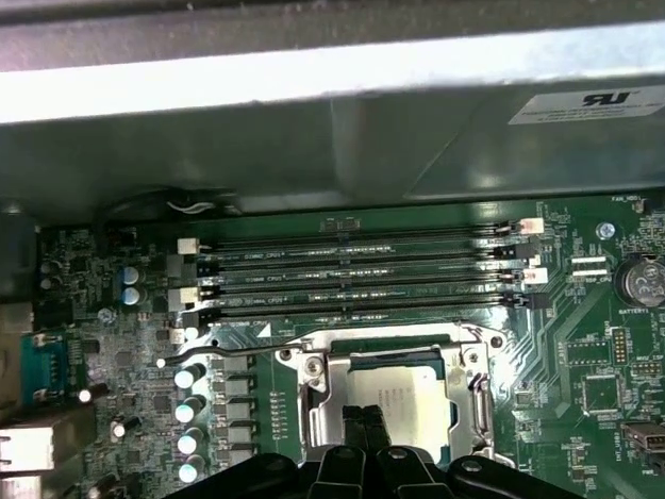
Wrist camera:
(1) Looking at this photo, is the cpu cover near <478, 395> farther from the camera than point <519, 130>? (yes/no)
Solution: Yes.
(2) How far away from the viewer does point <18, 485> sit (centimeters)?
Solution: Around 16.2 centimeters.
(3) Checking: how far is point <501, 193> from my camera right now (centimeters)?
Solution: Around 18.2 centimeters.
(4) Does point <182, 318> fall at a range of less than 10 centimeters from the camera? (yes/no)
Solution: No.
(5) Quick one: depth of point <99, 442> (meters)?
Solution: Around 0.189 meters.
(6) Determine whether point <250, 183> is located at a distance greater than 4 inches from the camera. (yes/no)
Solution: Yes.
